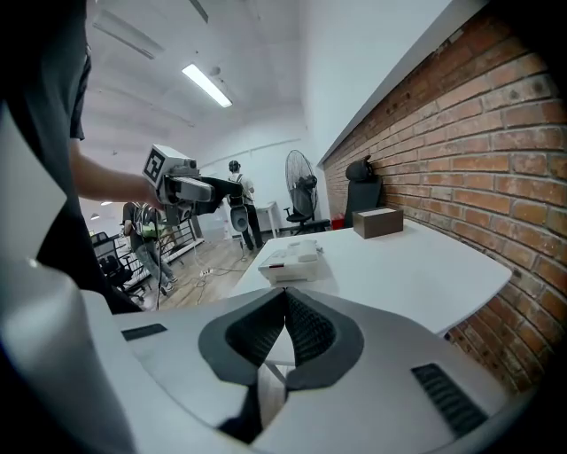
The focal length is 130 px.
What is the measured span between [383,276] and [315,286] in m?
0.186

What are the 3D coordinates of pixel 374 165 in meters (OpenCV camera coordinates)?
(0.707, -0.452, 0.889)

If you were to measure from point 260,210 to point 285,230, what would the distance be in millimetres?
874

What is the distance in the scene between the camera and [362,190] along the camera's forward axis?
0.947m

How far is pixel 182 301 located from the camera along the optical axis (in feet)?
4.443

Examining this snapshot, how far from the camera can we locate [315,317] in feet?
0.227

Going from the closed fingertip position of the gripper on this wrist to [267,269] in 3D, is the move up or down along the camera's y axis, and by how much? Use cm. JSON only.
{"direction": "down", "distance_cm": 7.0}

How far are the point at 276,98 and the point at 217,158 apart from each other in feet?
7.316

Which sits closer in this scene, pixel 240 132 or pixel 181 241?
pixel 240 132

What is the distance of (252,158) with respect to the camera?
3.171 m

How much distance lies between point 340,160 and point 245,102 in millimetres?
3217

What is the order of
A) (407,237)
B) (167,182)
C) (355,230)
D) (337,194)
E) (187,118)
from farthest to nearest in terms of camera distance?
(187,118), (337,194), (355,230), (407,237), (167,182)

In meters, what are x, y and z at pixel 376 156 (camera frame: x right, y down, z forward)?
(0.689, -0.494, 0.820)

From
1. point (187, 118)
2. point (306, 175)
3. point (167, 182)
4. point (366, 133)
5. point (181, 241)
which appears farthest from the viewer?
point (181, 241)

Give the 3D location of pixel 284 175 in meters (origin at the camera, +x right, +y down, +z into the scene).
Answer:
(0.015, -1.175, 3.178)

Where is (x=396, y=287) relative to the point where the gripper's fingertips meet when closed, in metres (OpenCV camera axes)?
(0.275, 0.102, 0.140)

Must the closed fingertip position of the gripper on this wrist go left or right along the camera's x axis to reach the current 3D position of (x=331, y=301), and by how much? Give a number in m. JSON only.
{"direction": "right", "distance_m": 0.039}

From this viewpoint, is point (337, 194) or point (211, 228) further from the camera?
point (211, 228)

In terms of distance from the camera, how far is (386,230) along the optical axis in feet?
1.660

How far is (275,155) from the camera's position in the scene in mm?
3095

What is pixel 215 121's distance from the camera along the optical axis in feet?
9.884

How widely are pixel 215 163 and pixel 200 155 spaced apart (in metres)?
0.617

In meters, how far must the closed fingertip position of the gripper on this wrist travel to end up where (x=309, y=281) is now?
0.289

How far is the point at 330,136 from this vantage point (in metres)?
1.391

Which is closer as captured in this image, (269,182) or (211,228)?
(269,182)

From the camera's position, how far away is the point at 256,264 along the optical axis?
1.704ft

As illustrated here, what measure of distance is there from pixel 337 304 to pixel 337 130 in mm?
1486
